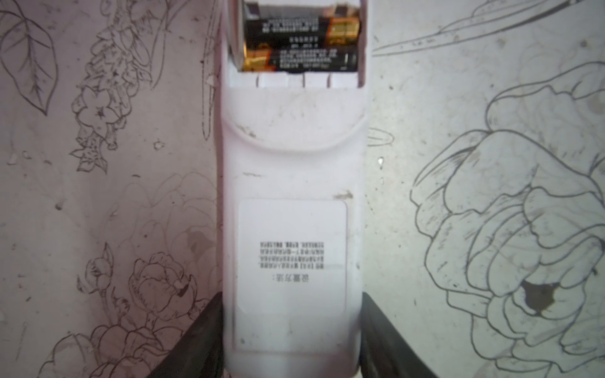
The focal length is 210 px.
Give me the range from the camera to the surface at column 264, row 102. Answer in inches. ~3.0 inches
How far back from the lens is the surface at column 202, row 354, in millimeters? ~67 millimeters
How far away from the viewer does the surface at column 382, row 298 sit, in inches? ~3.8 inches
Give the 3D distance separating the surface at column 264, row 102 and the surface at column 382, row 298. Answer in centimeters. ~9.4 centimeters
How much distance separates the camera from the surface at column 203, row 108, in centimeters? ~9.6 centimeters
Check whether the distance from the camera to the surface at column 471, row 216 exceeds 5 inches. no
